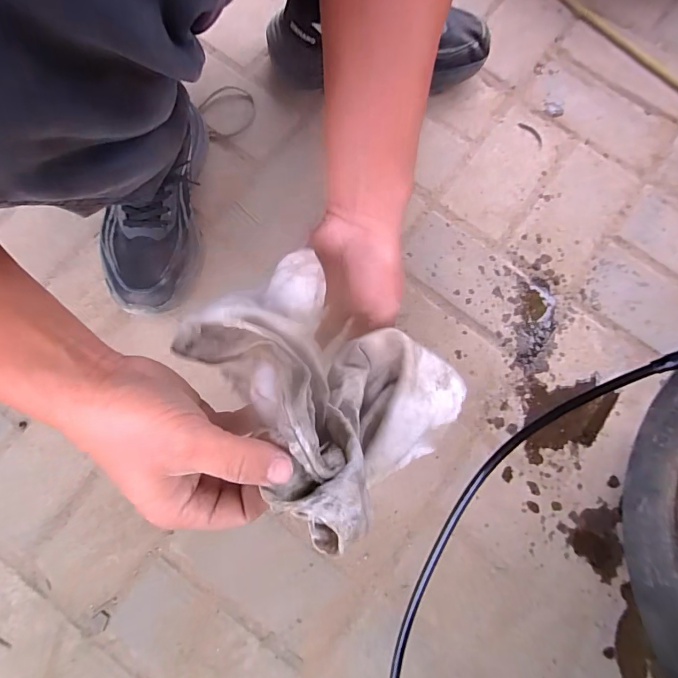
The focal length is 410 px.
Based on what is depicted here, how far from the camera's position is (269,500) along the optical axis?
20.0cm

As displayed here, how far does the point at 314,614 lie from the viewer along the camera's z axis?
398 mm

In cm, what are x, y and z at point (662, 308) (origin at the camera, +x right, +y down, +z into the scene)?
(37.0, -3.4, 51.8)

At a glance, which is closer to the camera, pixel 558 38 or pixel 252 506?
pixel 252 506

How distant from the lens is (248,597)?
395 millimetres

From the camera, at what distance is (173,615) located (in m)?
0.379

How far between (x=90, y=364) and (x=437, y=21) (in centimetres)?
28.2

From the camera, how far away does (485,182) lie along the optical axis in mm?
547

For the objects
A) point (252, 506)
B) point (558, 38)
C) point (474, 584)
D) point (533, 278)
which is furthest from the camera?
point (558, 38)

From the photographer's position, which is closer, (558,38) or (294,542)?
(294,542)

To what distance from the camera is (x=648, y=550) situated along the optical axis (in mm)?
386

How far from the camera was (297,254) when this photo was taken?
0.278m

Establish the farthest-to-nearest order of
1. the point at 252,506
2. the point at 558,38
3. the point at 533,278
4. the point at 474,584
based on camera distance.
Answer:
the point at 558,38 > the point at 533,278 > the point at 474,584 > the point at 252,506

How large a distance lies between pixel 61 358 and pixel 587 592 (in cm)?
52.7

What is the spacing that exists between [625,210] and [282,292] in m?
0.490

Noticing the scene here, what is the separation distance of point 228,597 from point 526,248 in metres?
0.516

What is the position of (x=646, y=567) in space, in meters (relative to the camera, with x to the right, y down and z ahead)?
(0.271, 0.205, 0.382)

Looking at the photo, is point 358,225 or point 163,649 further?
point 163,649

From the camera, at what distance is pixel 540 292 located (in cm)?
51.6

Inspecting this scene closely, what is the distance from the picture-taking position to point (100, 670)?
0.357 m

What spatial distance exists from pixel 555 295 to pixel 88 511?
1.887 ft

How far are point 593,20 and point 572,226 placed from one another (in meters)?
0.312

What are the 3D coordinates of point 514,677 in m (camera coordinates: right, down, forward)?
(0.170, 0.334, 0.404)
